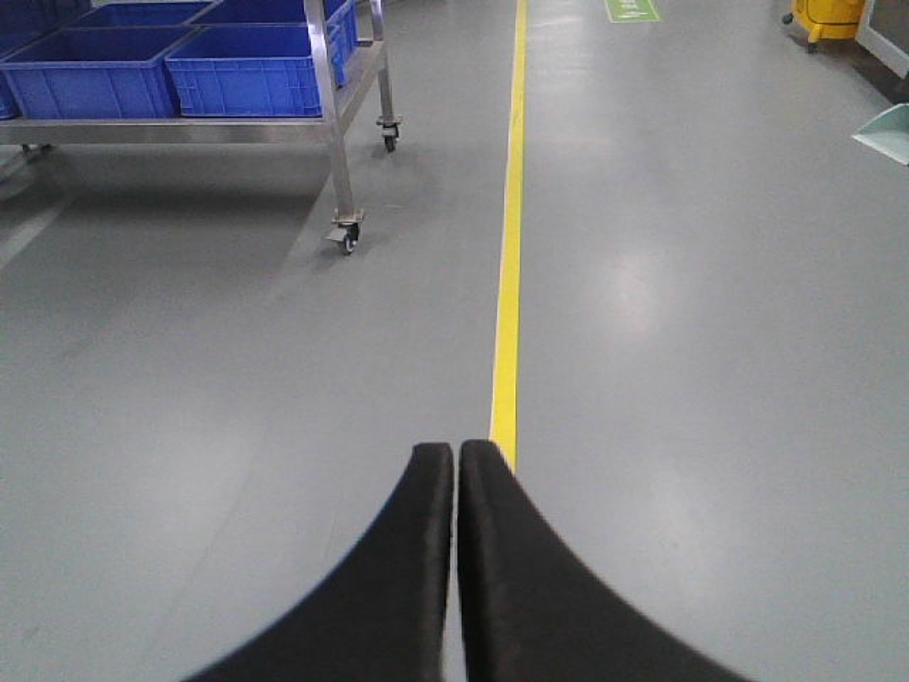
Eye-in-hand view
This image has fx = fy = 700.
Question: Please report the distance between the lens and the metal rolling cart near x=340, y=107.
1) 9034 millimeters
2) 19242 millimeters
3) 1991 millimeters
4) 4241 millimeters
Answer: 3

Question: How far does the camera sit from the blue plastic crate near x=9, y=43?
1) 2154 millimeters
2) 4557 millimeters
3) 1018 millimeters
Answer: 1

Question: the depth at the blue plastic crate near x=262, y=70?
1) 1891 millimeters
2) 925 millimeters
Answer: 1

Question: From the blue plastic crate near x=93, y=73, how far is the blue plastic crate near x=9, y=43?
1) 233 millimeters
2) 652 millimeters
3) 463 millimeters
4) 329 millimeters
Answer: 3

